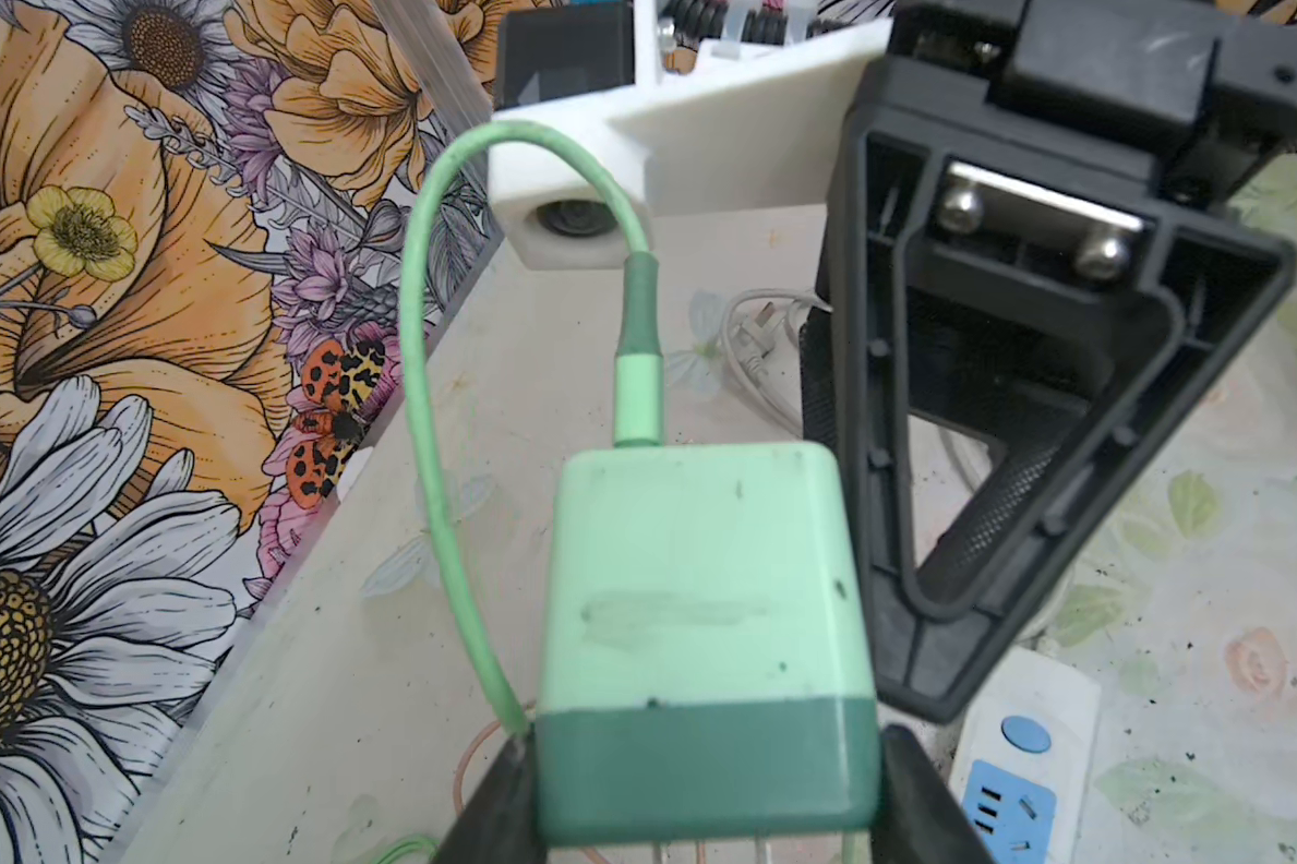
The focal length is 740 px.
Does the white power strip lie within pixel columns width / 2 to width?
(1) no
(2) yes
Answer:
(2)
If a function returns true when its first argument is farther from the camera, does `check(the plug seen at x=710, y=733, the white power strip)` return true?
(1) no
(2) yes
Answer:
(1)
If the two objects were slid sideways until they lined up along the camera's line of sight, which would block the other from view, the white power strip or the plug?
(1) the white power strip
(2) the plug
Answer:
(2)
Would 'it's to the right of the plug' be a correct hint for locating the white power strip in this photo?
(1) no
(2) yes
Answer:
(2)
